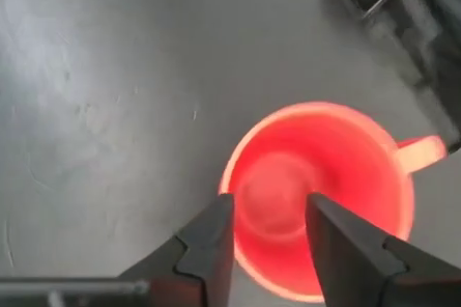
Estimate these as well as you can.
The side of the gripper that the red mug seen at (363, 190) is on is the right.
In the gripper's forward direction, the gap from the tips to the red mug seen at (363, 190) measures 7.3 cm.
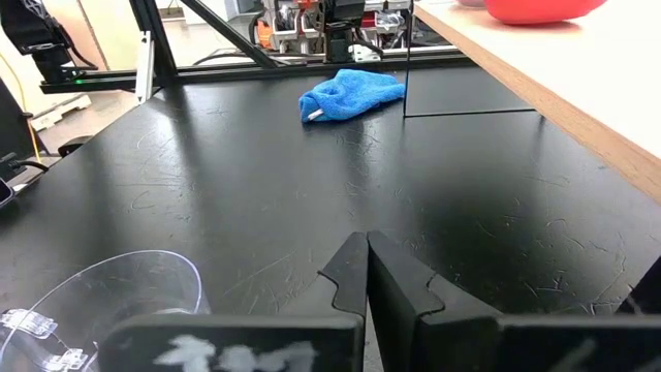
In the gripper's forward direction, the gap from the tips to the cloth seen at (351, 93) measures 42.4 cm.
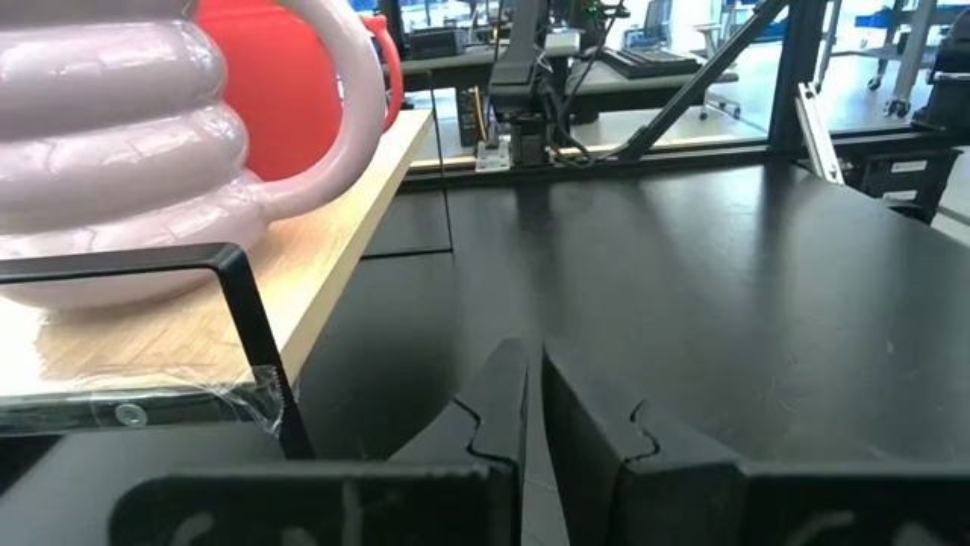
In the gripper's forward direction, the gap from the tips to the lilac mug seen at (123, 144) measures 4.7 cm.
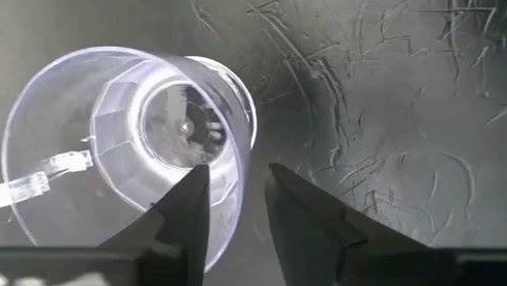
In the gripper's forward direction, the gap from the tips to the cup seen at (130, 139) measures 6.3 cm.
